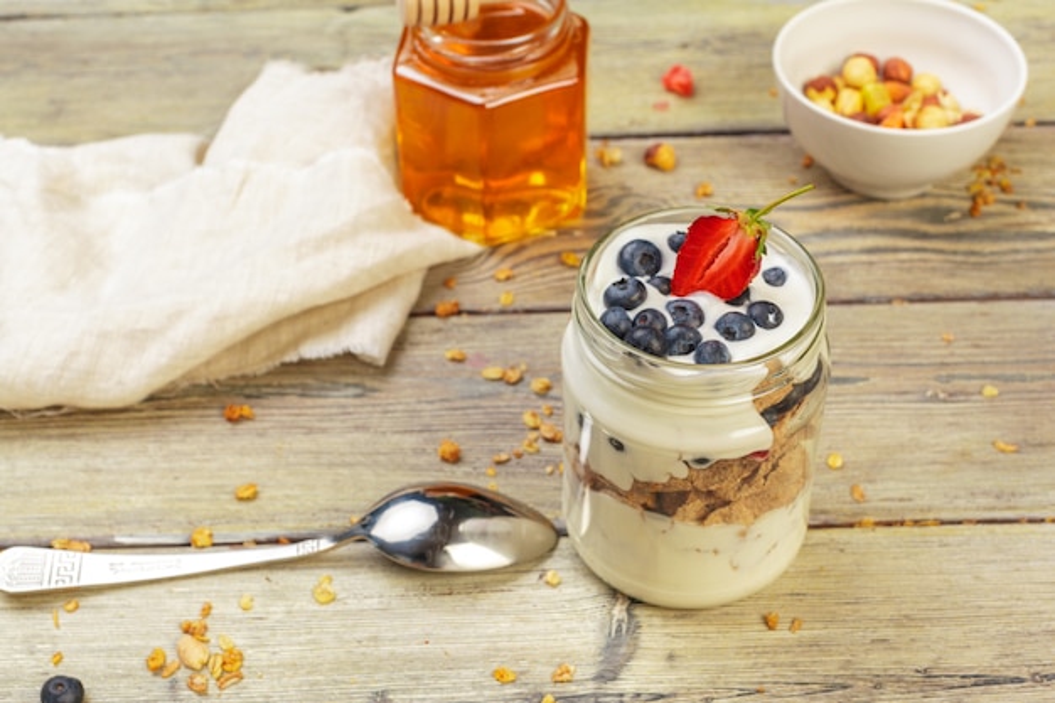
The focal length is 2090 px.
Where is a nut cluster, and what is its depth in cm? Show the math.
Position in the image: (887, 95)
Edge pixels: (806, 81), (978, 115)
Span in pixels = sqrt((978 - 806)^2 + (115 - 81)^2) = 175 px
Physical span ≈ 6.4 cm
Depth = focal length * physical span / span in pixels = 2090 * 6.4 / 175 = 76.4 cm
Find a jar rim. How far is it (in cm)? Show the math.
Position in the image: (701, 368)
Edge pixels: (577, 284), (823, 314)
Span in pixels = sqrt((823 - 577)^2 + (314 - 284)^2) = 248 px
Physical span ≈ 6.7 cm
Depth = focal length * physical span / span in pixels = 2090 * 6.7 / 248 = 56.5 cm
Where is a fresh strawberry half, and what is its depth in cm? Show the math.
Position in the image: (723, 250)
Edge pixels: (674, 294), (811, 186)
Span in pixels = sqrt((811 - 674)^2 + (294 - 186)^2) = 174 px
Physical span ≈ 4.7 cm
Depth = focal length * physical span / span in pixels = 2090 * 4.7 / 174 = 56.5 cm
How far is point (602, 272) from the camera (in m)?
0.59
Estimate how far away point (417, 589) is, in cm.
62.8
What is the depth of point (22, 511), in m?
0.65
